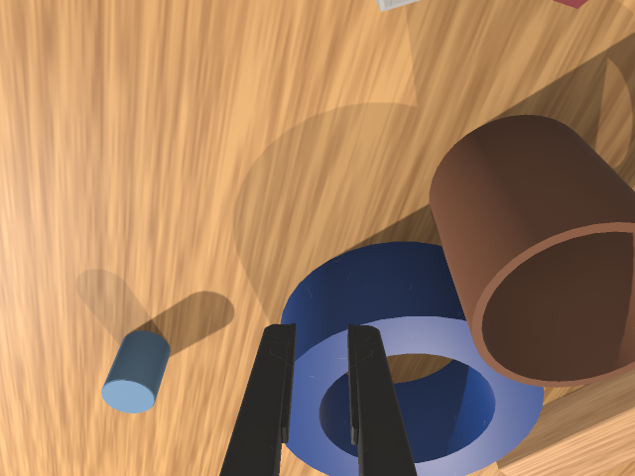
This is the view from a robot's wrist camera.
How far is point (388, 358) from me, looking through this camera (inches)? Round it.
11
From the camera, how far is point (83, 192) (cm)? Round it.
22
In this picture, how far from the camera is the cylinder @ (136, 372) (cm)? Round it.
24
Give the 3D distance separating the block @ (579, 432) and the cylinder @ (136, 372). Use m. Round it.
0.23
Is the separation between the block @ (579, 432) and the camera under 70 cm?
yep
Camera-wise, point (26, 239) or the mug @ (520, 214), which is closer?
mug @ (520, 214)
